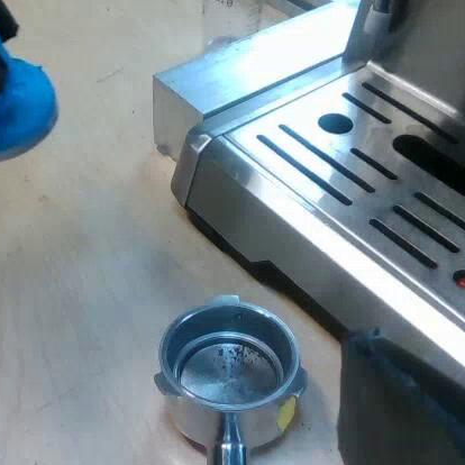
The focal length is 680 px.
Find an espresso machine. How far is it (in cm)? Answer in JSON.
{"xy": [328, 138], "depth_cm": 36.2}
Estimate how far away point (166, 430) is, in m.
0.312
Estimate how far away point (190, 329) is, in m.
0.311
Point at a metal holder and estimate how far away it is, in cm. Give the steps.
Position in the image: (230, 379)
Endpoints: (173, 420), (305, 375)
Apparent size = √((305 − 173)² + (420 − 375)²) = 139 px
Real size ≈ 5.9 cm
Depth = focal length × real size ÷ apparent size = 680 × 5.9 ÷ 139 = 28.9 cm
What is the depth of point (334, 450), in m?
0.302
